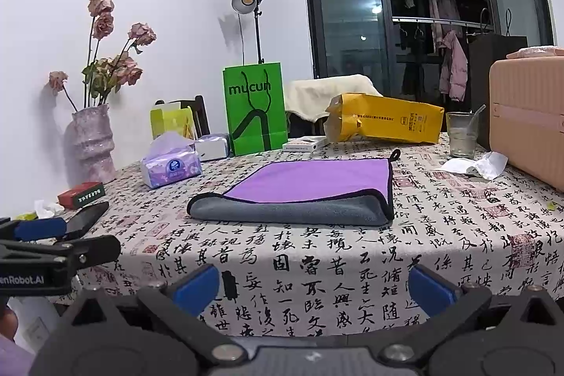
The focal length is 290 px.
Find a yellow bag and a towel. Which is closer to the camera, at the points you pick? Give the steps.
Yellow bag: at (354, 114), depth ≈ 69.7 cm
Towel: at (306, 98), depth ≈ 162.7 cm
Comparison: 69.7 < 162.7
Closer to the camera: yellow bag
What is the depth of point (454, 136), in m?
0.617
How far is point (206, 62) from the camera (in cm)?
158.1
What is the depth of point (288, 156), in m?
0.772
